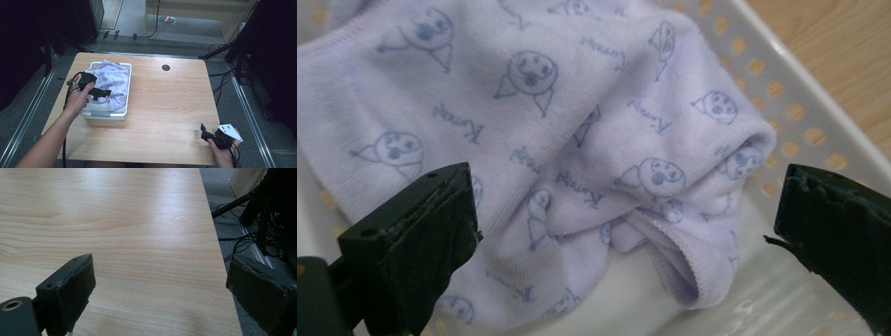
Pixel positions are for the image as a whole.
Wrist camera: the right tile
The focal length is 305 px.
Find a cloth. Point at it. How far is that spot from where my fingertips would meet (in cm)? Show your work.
Where the fingertips would meet: pixel (621, 173), depth ≈ 11.2 cm
Cloth: pixel (598, 160), depth ≈ 14.5 cm
Ahead = object depth - fingertip depth = 14.5 - 11.2 = 3.3 cm
Right of the fingertips ≈ -0.8 cm
Down from the fingertips ≈ -0.6 cm
Straight-line distance = √(ahead² + right² + down²) = √(3.3² + (-0.8)² + (-0.6)²) = 3.4 cm
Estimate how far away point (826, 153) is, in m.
0.149
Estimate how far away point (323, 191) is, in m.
0.115
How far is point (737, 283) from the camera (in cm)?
18.7
